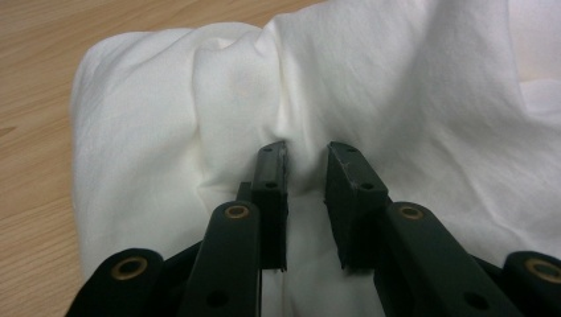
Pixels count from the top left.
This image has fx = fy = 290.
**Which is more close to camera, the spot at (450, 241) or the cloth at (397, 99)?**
The nearer one is the spot at (450, 241).

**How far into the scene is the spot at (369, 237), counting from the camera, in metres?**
The spot at (369, 237) sits about 0.078 m away.

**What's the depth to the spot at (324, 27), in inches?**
Around 4.1 in.

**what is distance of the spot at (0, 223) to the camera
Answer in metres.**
0.141 m.

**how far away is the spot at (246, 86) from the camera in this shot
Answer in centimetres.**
The depth is 10.3 cm.

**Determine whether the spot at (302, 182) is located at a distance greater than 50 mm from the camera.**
Yes

